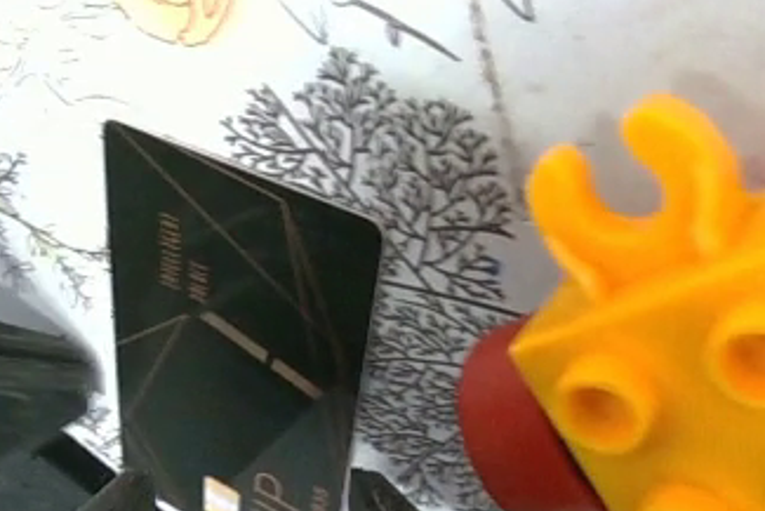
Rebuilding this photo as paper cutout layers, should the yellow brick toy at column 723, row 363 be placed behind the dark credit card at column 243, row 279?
No
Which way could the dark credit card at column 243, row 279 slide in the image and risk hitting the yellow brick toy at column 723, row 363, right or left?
Right
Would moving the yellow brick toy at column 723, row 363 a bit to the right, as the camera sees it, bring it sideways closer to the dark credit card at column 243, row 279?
No
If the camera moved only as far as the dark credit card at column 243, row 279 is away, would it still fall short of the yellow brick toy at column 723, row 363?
No
